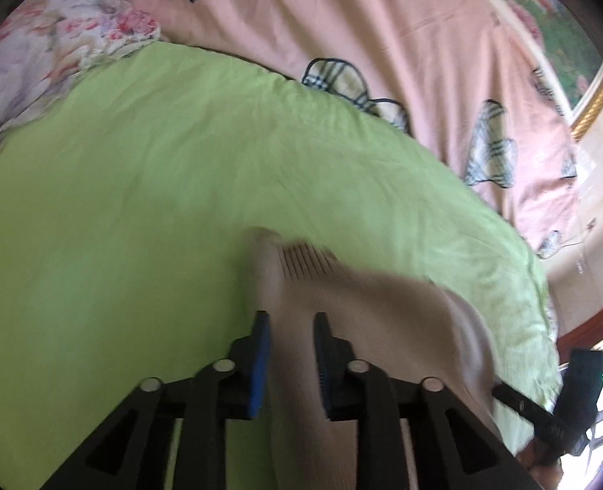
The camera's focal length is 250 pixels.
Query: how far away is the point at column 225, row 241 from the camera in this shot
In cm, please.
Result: 16.6 centimeters
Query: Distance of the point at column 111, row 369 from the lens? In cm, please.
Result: 9.3 centimeters
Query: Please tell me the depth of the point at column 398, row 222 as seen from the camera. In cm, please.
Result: 27.6 centimeters
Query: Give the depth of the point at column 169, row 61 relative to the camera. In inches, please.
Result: 8.5 inches
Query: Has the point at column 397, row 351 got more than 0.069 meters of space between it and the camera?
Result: yes
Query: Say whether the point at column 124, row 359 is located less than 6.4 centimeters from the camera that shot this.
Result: no
